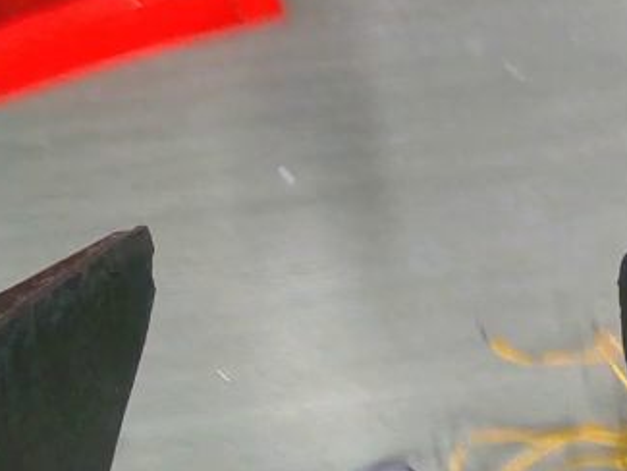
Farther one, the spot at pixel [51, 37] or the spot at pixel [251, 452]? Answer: spot at pixel [251, 452]
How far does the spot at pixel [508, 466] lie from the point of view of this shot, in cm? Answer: 32.9
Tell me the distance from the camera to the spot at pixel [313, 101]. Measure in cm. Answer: 31.5
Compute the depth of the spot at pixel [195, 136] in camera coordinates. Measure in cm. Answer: 32.1
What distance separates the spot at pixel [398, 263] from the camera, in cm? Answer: 32.1
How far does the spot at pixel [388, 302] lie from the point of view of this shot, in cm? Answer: 32.4
